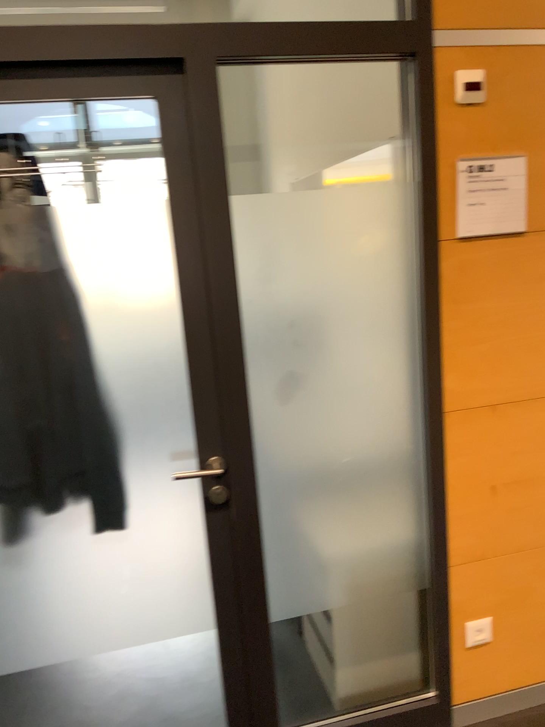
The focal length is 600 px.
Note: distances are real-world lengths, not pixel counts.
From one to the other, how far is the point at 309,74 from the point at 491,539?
2871 mm

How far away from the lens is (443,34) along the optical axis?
160cm

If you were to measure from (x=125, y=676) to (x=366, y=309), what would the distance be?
1744 millimetres

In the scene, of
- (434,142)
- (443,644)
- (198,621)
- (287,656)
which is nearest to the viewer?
(434,142)

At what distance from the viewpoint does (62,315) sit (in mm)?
1540

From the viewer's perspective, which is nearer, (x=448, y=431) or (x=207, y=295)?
(x=207, y=295)

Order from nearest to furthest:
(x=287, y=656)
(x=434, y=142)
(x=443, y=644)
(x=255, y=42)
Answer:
1. (x=255, y=42)
2. (x=434, y=142)
3. (x=443, y=644)
4. (x=287, y=656)

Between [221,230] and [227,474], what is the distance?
2.15 feet

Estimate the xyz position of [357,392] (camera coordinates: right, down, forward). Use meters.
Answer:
(0.25, 0.10, 1.73)

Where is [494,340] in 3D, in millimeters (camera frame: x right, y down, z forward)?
(664, -44, 1795)

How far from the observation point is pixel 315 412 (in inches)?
67.4

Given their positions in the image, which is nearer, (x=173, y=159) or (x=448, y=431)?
(x=173, y=159)

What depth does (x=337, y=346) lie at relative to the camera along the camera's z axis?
170 centimetres

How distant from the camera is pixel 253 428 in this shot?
167 cm

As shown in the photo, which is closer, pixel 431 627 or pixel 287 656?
pixel 431 627

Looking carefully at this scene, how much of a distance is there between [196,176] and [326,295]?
1.54 ft

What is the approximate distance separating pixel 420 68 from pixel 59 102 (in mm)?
923

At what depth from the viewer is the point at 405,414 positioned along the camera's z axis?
1.79 metres

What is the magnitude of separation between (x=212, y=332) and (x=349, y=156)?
2.13m

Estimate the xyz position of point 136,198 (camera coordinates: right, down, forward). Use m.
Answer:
(-0.34, -0.40, 1.52)

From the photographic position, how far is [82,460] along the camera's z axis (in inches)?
63.9

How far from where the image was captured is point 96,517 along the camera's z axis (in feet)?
5.41

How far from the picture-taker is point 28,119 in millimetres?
1423
